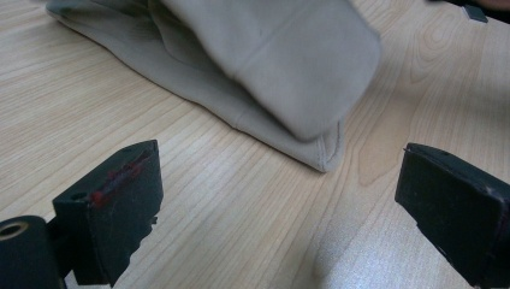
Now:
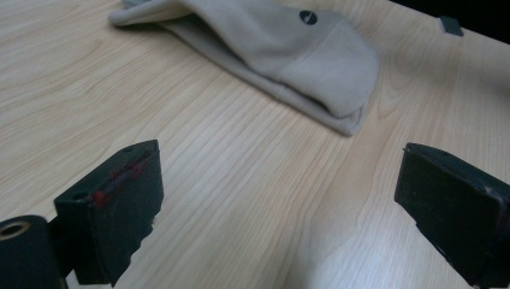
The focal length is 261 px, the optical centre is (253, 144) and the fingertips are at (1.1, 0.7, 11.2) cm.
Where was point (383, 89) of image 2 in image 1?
[413, 59]
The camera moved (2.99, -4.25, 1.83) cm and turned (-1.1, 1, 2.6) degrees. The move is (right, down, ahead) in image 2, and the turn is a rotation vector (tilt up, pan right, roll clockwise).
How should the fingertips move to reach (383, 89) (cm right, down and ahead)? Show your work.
Same point in image 1: (413, 59)
Lens distortion: small
Without the rotation = (413, 59) rotated by (1.1, -1, -2.6) degrees = (404, 47)
Disparity in y = 47 - 89 = -42 px
Pixels from centre = 47 - 144 = -97 px
Depth = (focal length · move down - pixels from centre · move ahead) / disparity = (261 · (-4.25) - (-97) · 1.83) / (-42) = (-1109.25 - (-177.51)) / (-42) = -931.74 / (-42) = 22.2 cm
Right of the camera = (x - centre x) · depth / focal length = (383 - 253) · 22.2 / 261 = 11.1 cm
Down from the camera = (y - centre y) · depth / focal length = (89 - 144) · 22.2 / 261 = -4.7 cm
From the fingertips = (right, down, depth) - fingertips = (11.1, -4.7, 22.2) - (1.1, 0.7, 11.2) = (10.0, -5.4, 11.0) cm
Would the fingertips close on that exact spot? no
